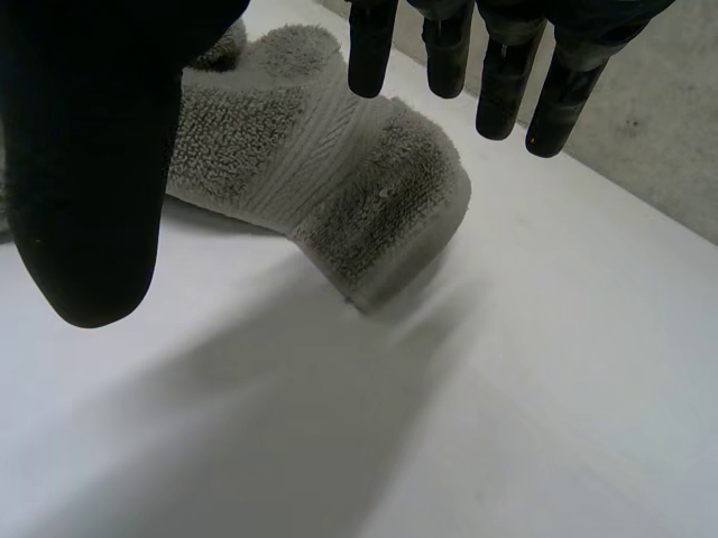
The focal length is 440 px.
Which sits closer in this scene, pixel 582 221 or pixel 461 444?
pixel 461 444

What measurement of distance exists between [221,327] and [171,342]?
0.032 m

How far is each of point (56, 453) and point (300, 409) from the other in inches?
4.94

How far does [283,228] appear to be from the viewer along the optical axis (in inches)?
13.61

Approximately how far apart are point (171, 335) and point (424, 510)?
0.182 m

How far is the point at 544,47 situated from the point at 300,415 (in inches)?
24.07

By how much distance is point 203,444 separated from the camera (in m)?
0.240

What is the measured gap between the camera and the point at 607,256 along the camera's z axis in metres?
0.476

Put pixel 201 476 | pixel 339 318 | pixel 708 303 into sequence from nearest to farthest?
pixel 201 476 → pixel 339 318 → pixel 708 303

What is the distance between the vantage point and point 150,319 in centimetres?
27.6

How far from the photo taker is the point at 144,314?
278mm

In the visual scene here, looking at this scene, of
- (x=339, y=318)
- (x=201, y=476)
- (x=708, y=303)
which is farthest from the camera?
(x=708, y=303)

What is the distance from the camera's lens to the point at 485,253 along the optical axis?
1.358 feet

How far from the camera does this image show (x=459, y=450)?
278 millimetres

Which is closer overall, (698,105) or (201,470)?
(201,470)

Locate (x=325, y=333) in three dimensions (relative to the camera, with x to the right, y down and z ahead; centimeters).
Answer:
(-2.0, 4.7, 30.6)

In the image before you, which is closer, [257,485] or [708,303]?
[257,485]

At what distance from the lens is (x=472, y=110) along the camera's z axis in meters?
0.631

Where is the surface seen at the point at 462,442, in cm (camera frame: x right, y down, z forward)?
(6.9, 11.4, 28.2)

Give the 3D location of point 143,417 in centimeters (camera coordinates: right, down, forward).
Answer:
(-11.6, 8.3, 23.9)

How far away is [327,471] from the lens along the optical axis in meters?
0.246

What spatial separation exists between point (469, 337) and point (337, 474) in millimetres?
149

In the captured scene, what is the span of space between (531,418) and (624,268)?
0.253m
